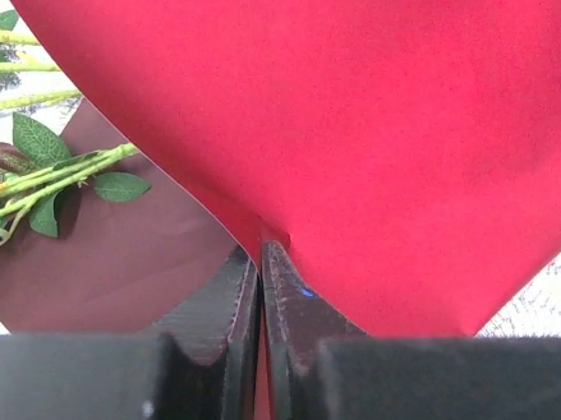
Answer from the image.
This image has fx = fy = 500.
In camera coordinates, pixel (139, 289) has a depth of 28.4 centimeters.
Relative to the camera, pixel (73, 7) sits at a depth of 13.8 centimeters.
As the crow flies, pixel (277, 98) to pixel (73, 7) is 6.8 centimeters.
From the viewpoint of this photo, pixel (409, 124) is 19.0 centimeters away.
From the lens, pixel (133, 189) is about 29.2 centimeters away.
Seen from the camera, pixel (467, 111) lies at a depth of 19.8 centimeters.
